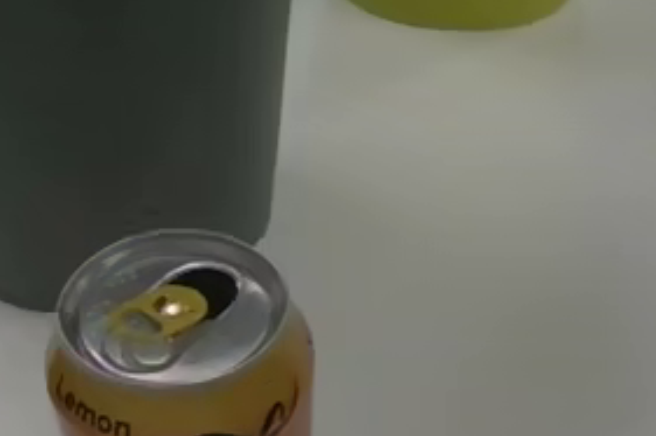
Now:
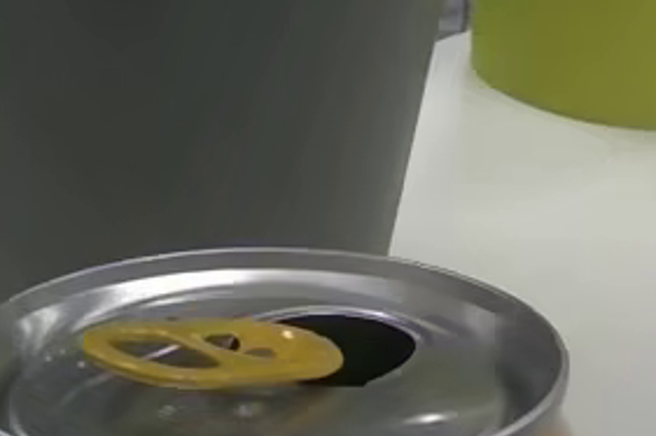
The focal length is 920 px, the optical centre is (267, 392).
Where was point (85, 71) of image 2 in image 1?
[84, 80]
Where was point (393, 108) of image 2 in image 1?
[264, 69]
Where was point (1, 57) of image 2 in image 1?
[36, 77]
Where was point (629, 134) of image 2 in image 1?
[456, 34]
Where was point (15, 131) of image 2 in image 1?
[45, 116]
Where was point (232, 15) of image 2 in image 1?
[163, 40]
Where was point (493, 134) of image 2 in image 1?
[354, 44]
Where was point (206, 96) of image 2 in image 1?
[153, 85]
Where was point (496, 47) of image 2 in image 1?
out of view
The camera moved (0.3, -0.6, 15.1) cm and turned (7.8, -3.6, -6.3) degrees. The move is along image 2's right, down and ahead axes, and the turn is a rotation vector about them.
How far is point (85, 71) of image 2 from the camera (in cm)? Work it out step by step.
Same point in image 1: (84, 80)
Lens distortion: small
Without the rotation = (84, 80) rotated by (-7.8, 3.6, 6.3) degrees = (176, 202)
Disparity in y = 202 - 71 = 131 px
Pixels from centre = 202 - 392 = -190 px
Depth = (focal length · move down - pixels from centre · move ahead) / disparity = (920 · (-0.6) - (-190) · 15.1) / 131 = (-552 - (-2869)) / 131 = 2317 / 131 = 17.7 cm
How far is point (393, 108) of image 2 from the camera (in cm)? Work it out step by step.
Same point in image 1: (264, 69)
Lens distortion: small
Without the rotation = (264, 69) rotated by (-7.8, 3.6, 6.3) degrees = (348, 208)
Disparity in y = 208 - 108 = 100 px
Pixels from centre = 208 - 392 = -184 px
Depth = (focal length · move down - pixels from centre · move ahead) / disparity = (920 · (-0.6) - (-184) · 15.1) / 100 = (-552 - (-2778.4)) / 100 = 2226.4 / 100 = 22.3 cm
